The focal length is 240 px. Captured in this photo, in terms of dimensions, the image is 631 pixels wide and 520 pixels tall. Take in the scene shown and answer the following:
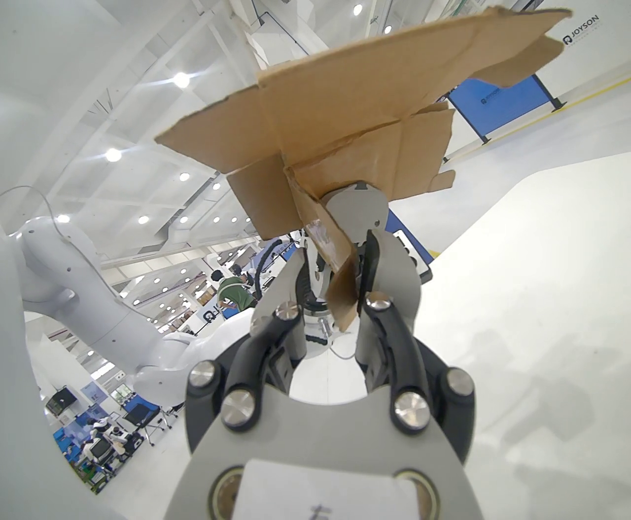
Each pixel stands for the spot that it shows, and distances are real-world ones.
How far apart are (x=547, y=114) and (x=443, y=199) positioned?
1658mm

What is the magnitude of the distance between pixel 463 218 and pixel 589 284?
2.558 metres

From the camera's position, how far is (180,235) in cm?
620.2

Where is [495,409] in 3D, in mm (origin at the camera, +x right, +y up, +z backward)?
(194, -184, -257)

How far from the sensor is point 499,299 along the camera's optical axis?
383mm

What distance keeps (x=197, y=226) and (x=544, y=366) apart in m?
7.162

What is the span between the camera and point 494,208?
63.7 centimetres

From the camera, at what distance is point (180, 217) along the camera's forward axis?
6.125 metres

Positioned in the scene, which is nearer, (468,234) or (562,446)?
(562,446)

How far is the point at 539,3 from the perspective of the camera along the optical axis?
7.344 ft

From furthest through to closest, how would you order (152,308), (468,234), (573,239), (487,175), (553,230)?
(152,308)
(487,175)
(468,234)
(553,230)
(573,239)

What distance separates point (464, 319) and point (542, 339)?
0.126 metres

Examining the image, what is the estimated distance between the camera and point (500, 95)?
11.190 ft

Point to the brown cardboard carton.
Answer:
(345, 113)

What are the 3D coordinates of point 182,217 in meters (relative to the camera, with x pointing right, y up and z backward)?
(-3.767, 0.823, -6.136)

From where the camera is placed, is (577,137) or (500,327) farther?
(577,137)

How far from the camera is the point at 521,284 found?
373mm

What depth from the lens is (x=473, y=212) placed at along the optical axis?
245.6 cm
